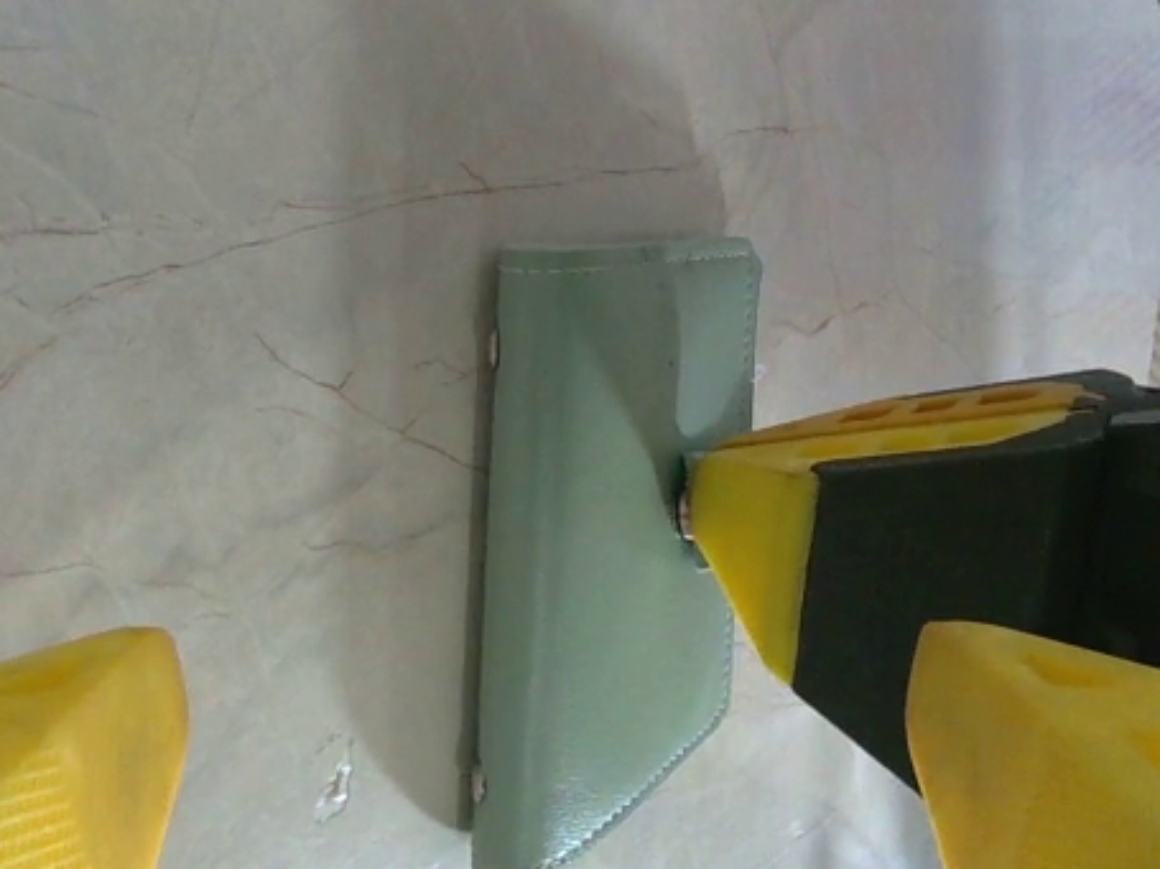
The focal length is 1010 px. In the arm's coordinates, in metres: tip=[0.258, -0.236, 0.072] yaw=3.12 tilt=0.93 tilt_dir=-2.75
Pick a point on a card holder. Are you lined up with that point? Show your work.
Card holder: pixel (602, 630)
Where the gripper would land if lowered straight down: (212, 548)
Gap right in the picture ~ 0.065 m
Gap up in the picture ~ -0.031 m
Picture right, in the arm's axes = (cos(yaw), sin(yaw)) = (cos(3.12), sin(3.12)) = (-1.000, 0.022)
Picture up, in the arm's axes = (-sin(yaw), cos(yaw)) = (-0.022, -1.000)
Move = gap right * picture right + gap up * picture up = 0.065 * (-1.000, 0.022) + (-0.031) * (-0.022, -1.000) = (-0.064, 0.032) m
Target = tip + move = (0.258, -0.236) + (-0.064, 0.032) = (0.194, -0.204) m
Length of the move = sqrt((-0.064)**2 + 0.032**2) = 0.072 m
Lined up (within 0.02 m)? 0.072 >= 0.02, so no
